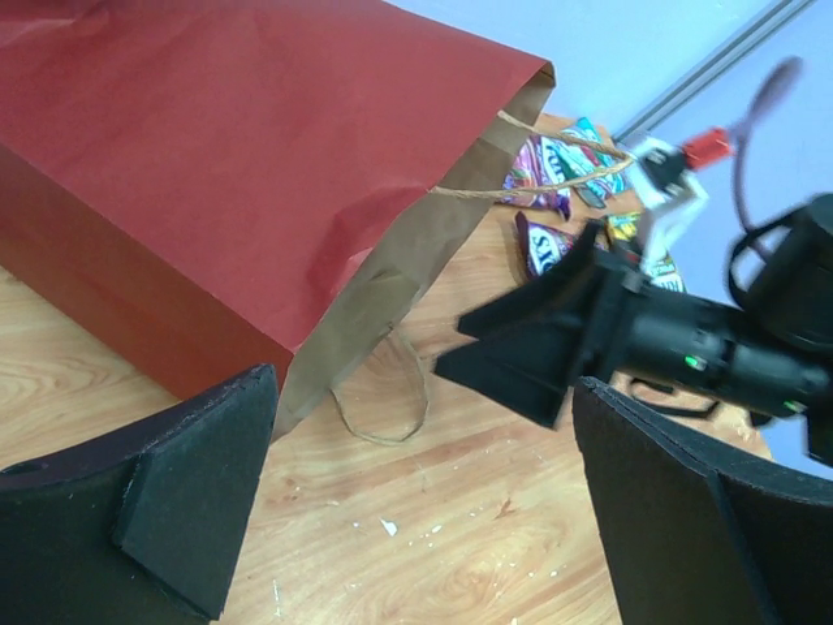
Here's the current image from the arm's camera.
**Along the approach axis only, how far from the fingertips to the dark red paper bag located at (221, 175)?**
5.1 inches along the approach axis.

**Looking at the image, how far left or right of the fingertips is the dark red paper bag?**
It's 4.0 inches left.

